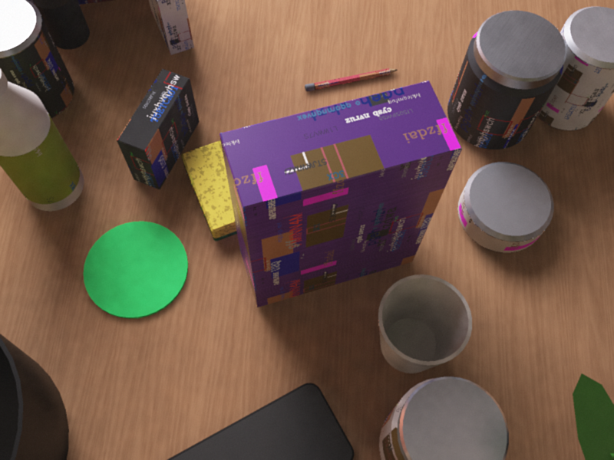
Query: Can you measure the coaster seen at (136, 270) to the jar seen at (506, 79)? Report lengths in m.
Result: 0.379 m
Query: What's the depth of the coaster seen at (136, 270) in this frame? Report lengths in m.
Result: 0.625 m
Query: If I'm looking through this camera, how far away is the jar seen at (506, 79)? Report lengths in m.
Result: 0.593 m
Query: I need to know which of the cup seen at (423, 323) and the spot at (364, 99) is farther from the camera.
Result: the cup seen at (423, 323)
